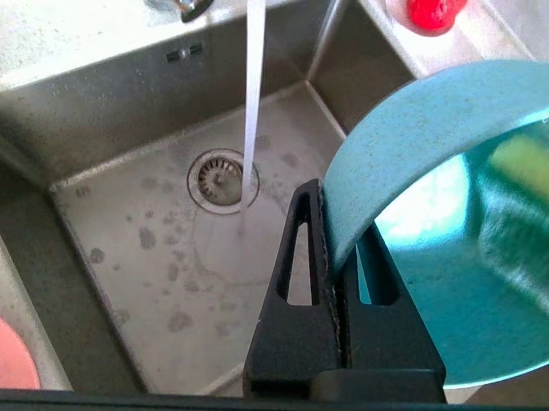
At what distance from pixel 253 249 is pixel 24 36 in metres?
0.39

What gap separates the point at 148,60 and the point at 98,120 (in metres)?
0.11

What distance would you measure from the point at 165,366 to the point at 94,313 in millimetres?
121

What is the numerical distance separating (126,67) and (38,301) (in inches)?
10.96

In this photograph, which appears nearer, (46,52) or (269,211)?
(46,52)

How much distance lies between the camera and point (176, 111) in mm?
579

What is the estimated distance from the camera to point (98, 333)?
45.2 centimetres

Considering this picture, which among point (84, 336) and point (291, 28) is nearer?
point (84, 336)

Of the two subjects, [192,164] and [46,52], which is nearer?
[46,52]

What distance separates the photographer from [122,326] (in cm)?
52.0

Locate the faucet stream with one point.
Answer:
[252,103]

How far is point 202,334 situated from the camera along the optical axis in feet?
1.75

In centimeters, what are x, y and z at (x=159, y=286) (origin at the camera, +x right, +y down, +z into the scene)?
(-16.7, 11.9, 54.7)

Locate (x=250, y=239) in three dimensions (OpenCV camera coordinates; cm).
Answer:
(-3.8, 5.4, 59.3)

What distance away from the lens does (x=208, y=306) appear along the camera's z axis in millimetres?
550

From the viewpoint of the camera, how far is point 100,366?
15.77 inches

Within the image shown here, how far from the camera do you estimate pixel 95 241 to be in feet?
1.82

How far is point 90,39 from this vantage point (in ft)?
1.38
